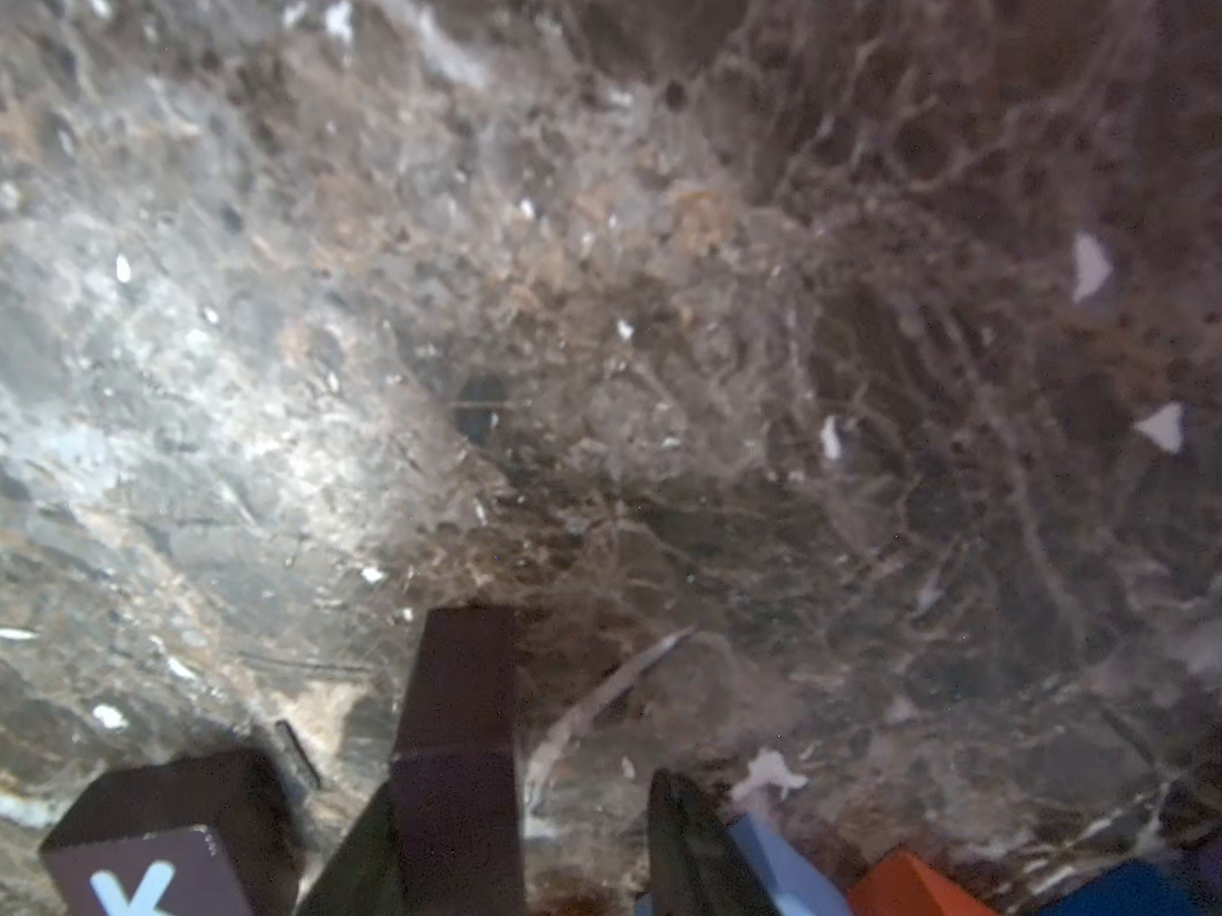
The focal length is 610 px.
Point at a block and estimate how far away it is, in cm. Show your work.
Pixel: (454, 750)
Edge pixels: (390, 777), (516, 771)
Size in the image = √((516 − 390)² + (777 − 771)²) = 126 px
True size ≈ 1.5 cm
Depth = focal length × true size / size in the image = 610 × 1.5 / 126 = 7.3 cm
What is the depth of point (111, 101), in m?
0.08
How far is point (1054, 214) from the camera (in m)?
0.08
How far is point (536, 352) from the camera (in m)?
0.09
